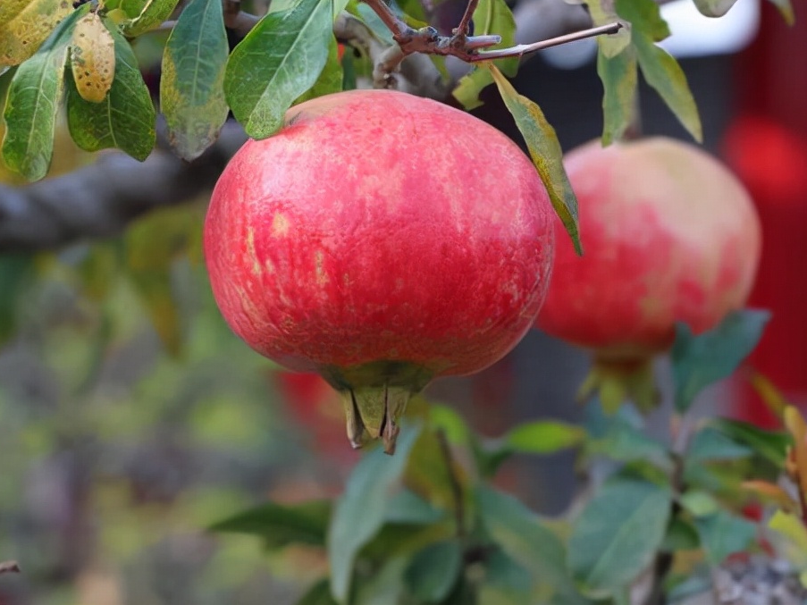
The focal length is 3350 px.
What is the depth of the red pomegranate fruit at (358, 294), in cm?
75.5
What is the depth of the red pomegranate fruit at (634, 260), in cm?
93.9
